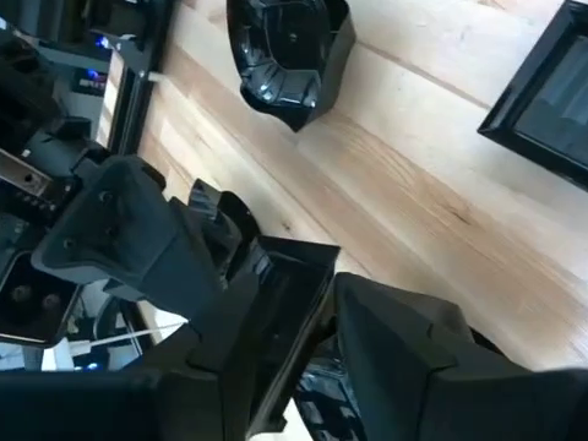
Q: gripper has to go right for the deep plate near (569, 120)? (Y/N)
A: Y.
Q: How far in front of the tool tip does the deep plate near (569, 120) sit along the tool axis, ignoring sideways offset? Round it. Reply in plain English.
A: The axial distance from the jaws to the deep plate near (569, 120) is 8 cm.
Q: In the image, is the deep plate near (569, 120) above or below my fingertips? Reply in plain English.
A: In the image, the deep plate near (569, 120) is above the fingertips.
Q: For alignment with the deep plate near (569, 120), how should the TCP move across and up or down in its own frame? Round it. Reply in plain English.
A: Aligning the claw with the deep plate near (569, 120) in the gripper frame takes 13 cm to the right and 4 cm up.
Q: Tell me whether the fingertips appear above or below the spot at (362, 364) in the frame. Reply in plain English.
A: In the frame, the fingertips are above the spot at (362, 364).
